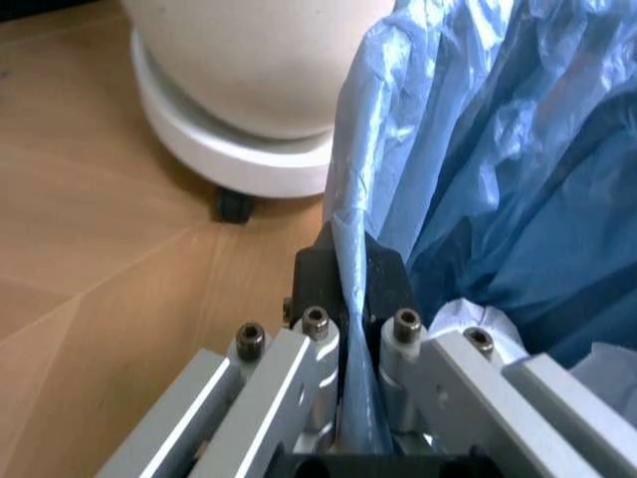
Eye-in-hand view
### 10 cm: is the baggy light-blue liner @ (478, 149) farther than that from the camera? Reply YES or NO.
YES

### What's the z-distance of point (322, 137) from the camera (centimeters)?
Approximately 39.9 cm

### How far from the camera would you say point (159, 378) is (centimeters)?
Approximately 36.3 cm

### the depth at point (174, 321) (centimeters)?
Approximately 39.2 cm

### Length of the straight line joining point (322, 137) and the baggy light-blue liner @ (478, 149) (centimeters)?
Approximately 23.0 cm

